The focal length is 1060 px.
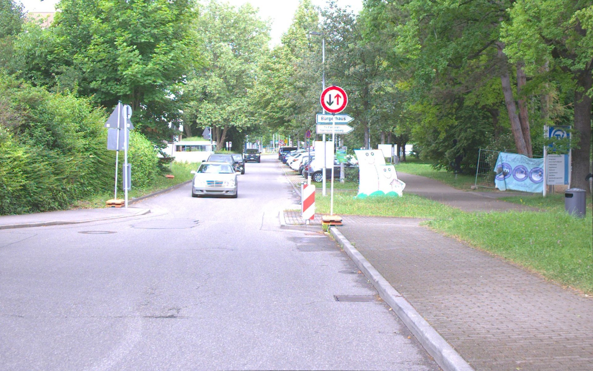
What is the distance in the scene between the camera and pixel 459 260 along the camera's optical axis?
48.6 feet

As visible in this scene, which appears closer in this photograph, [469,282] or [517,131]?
[469,282]

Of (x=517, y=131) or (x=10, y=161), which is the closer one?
(x=10, y=161)

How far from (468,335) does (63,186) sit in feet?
66.4

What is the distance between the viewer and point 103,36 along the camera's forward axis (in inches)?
1796

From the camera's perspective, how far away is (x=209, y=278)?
1366 centimetres

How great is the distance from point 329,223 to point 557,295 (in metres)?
13.7

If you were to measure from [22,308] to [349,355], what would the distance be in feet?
13.0

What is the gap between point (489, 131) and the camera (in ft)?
197

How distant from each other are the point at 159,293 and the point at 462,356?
5154 millimetres

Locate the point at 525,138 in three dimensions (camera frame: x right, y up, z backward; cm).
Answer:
(1129, 213, -5175)

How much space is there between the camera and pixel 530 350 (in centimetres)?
798

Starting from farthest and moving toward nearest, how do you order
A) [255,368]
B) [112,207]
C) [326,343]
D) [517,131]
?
[517,131], [112,207], [326,343], [255,368]

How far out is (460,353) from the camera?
7957 mm

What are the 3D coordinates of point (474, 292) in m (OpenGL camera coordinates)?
(1.94, -1.19, -11.43)

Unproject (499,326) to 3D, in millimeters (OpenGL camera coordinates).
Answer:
(1772, -1241, -9146)

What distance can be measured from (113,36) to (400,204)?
17.3m

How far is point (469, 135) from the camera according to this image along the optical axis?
198ft

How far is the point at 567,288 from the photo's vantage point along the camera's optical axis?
37.6 feet

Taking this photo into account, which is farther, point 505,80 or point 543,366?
point 505,80

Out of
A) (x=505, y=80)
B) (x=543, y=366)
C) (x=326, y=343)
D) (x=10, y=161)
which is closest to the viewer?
(x=543, y=366)

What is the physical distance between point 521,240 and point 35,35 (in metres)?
37.9

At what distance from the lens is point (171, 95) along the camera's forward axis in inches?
1753
